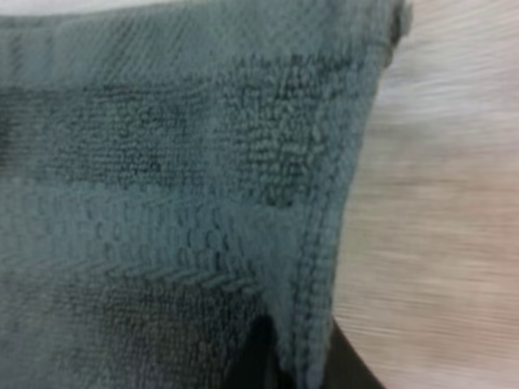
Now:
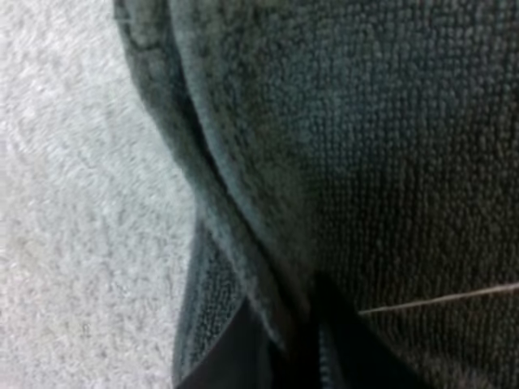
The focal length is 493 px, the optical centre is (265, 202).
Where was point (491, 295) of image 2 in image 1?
out of view
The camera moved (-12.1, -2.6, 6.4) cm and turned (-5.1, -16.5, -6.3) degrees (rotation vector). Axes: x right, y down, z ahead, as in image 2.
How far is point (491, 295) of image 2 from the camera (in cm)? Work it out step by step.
Match in image 1: out of view, so can't triangulate
Depth ≈ 12.1 cm
